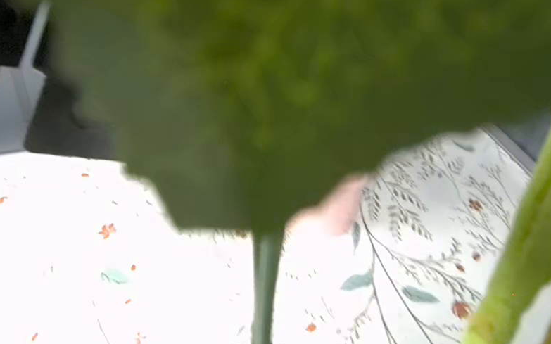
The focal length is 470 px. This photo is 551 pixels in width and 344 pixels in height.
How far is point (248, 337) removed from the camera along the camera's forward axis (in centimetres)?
39.4

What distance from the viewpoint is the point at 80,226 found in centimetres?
45.5

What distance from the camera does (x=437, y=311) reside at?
424 millimetres

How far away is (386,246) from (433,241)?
0.049 metres

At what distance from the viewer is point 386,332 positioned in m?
0.406

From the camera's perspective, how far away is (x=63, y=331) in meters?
0.384

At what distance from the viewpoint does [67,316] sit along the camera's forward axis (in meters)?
0.393

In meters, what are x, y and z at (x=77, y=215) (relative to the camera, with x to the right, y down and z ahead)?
(-0.193, 0.037, 0.463)

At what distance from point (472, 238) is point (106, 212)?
1.180 feet

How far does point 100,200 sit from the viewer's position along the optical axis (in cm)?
47.9

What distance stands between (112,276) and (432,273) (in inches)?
11.24

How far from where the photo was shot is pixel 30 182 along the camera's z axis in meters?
0.487

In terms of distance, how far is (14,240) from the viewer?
1.439 ft

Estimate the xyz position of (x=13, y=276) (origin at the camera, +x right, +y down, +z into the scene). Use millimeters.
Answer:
(-225, 81, 414)

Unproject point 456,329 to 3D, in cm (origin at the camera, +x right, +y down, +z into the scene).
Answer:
(14.8, 11.8, 41.5)
